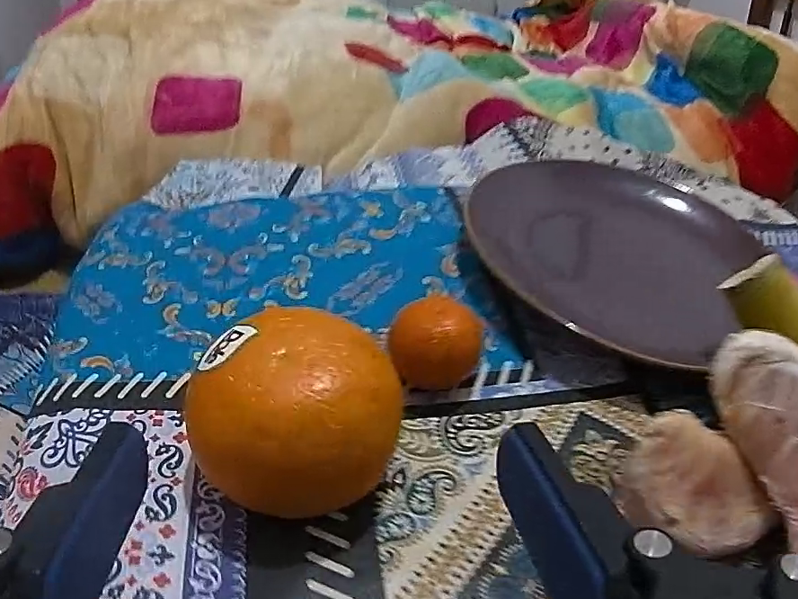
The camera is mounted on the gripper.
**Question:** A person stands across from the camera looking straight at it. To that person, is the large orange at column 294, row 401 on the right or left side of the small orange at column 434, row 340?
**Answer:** right

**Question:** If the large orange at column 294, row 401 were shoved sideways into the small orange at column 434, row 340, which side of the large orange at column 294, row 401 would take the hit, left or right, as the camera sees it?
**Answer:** right

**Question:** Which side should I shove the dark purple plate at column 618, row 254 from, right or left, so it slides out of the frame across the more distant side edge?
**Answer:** right

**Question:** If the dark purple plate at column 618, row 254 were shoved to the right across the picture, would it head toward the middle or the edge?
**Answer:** the edge

